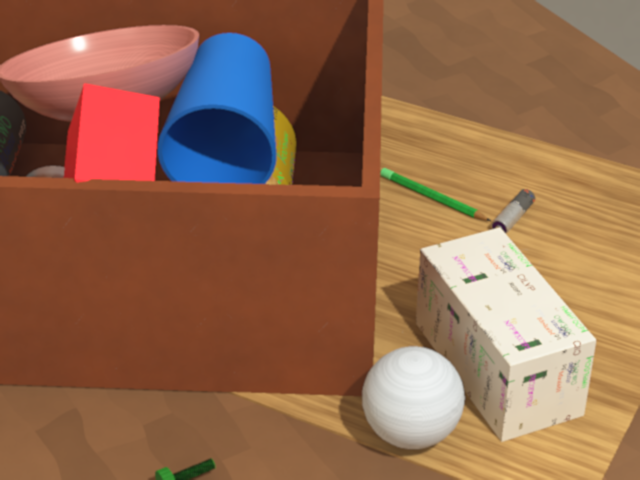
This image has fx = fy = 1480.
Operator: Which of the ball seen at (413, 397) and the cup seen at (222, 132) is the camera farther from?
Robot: The cup.
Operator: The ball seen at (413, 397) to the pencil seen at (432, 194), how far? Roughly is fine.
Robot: Around 292 mm.
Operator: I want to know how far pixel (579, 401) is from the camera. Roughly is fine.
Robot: Around 991 mm.
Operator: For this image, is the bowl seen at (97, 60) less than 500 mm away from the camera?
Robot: No.
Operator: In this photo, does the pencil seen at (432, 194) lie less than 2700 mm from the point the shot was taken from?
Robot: Yes.
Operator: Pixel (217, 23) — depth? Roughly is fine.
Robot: Around 1171 mm.
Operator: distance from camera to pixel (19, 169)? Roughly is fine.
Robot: Around 1221 mm.
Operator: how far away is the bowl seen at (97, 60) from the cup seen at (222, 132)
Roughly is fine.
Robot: Around 125 mm.
